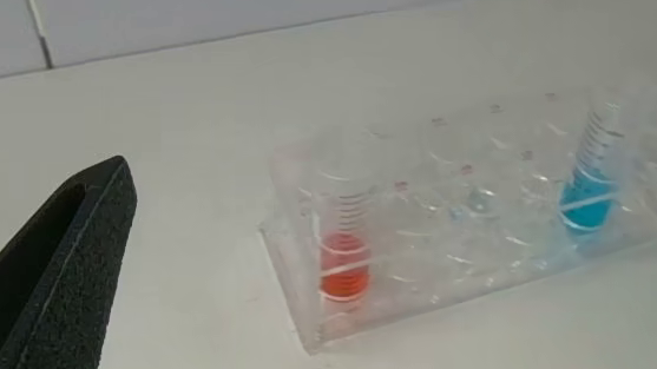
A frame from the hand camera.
Please determine how far apart the surface at (31, 144) and the surface at (626, 122) are. In cm, please. Tell me briefly.
They're about 40.1 centimetres apart.

Find the orange-red tube. Give the pixel, then the depth in cm.
(343, 237), 36.2 centimetres

the surface at (245, 80) further from lens than the surface at (268, 363)
Yes

